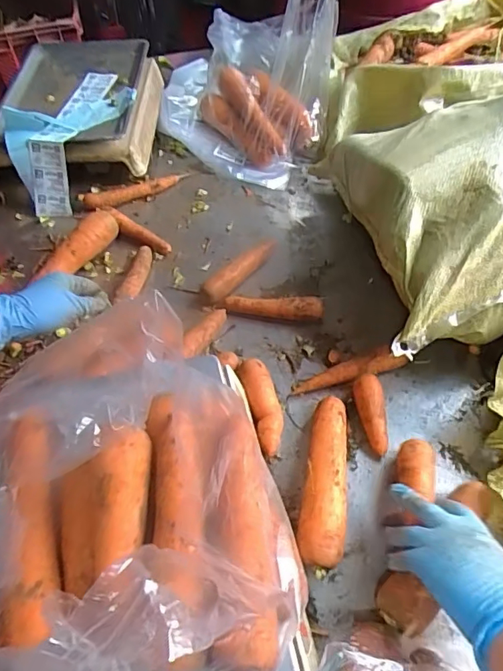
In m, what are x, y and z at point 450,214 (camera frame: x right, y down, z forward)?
(0.245, -0.149, 0.619)

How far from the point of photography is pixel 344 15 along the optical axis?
124.5cm

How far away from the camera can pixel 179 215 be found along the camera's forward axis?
846 mm

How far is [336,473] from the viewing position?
56.0cm

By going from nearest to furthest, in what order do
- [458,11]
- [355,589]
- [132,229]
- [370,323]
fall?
[355,589] < [370,323] < [132,229] < [458,11]

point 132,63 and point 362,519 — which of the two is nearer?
point 362,519

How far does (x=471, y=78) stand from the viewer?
2.622 feet

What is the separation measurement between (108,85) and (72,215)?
267mm

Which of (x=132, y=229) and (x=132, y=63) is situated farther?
(x=132, y=63)

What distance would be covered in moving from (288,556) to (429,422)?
12.08 inches

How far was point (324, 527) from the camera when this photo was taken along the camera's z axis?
521mm

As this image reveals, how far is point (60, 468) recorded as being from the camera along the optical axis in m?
0.43

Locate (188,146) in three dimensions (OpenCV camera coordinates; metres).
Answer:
(-0.120, -0.359, 0.933)

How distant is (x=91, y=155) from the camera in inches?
32.26

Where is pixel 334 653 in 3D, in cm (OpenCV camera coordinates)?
(7.1, 27.2, 43.9)

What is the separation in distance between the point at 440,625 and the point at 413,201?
0.47m

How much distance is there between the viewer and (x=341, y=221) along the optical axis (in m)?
0.84

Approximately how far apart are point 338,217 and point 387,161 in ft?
0.60

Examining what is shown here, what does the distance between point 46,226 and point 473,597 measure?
787mm

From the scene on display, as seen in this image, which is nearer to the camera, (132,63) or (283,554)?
(283,554)

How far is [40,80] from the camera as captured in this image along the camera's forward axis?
91.7cm

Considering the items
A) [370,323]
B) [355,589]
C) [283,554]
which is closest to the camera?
[283,554]

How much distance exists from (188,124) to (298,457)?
0.70 meters
